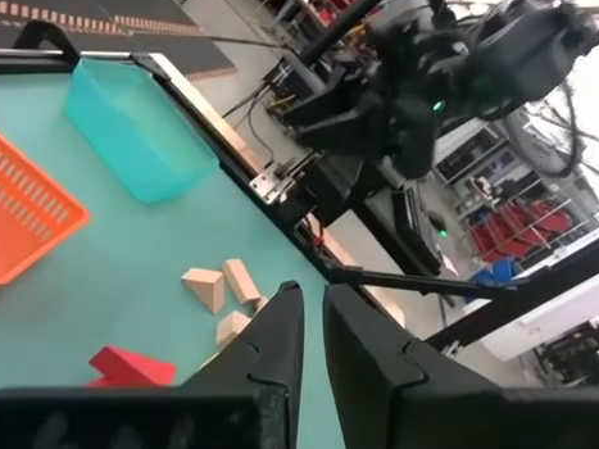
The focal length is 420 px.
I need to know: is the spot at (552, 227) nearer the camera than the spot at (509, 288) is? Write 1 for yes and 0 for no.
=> 0
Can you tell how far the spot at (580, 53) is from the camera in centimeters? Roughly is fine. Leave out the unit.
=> 33
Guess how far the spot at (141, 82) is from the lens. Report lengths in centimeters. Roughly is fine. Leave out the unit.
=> 60
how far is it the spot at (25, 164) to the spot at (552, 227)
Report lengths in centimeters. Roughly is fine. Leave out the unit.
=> 520
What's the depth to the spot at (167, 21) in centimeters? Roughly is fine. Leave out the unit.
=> 332
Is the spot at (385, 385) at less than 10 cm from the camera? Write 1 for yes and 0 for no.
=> 1
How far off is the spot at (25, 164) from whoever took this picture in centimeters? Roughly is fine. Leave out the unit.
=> 33
